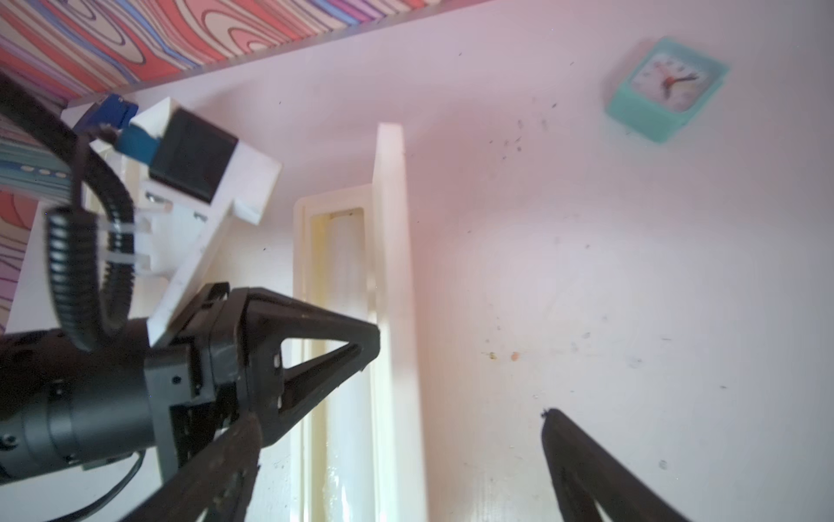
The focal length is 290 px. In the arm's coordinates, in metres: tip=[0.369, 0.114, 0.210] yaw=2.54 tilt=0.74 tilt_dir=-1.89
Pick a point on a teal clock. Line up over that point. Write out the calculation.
Teal clock: at (668, 88)
Going straight down, the gripper lands at: (459, 368)
Gap right in the picture ≈ 0.204 m
Gap up in the picture ≈ 0.238 m
Picture right, in the arm's axes = (cos(yaw), sin(yaw)) = (cos(2.54), sin(2.54)) = (-0.824, 0.566)
Picture up, in the arm's axes = (-sin(yaw), cos(yaw)) = (-0.566, -0.824)
Move = gap right × picture right + gap up × picture up = 0.204 × (-0.824, 0.566) + 0.238 × (-0.566, -0.824) = (-0.303, -0.081) m
New position = tip + move = (0.369, 0.114) + (-0.303, -0.081) = (0.066, 0.033) m
Length of the move = √((-0.303)² + (-0.081)²) = 0.314 m
Already lined up (within 0.02 m)? 0.314 ≥ 0.02, so no
